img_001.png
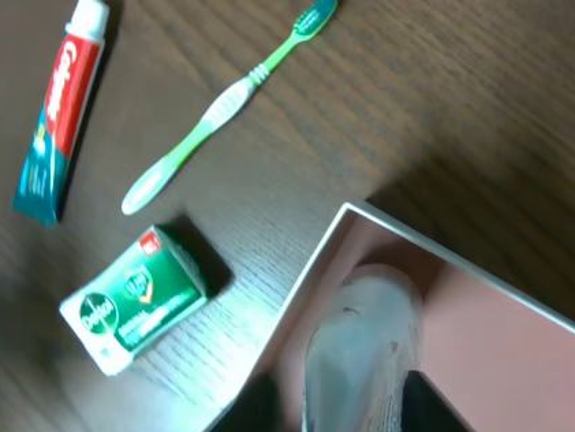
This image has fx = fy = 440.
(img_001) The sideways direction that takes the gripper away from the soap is right.
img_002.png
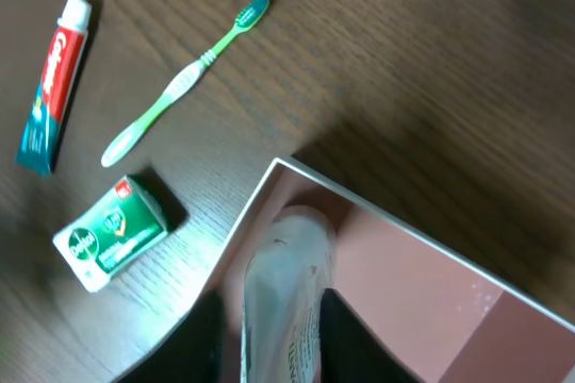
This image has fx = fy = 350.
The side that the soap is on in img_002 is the left.
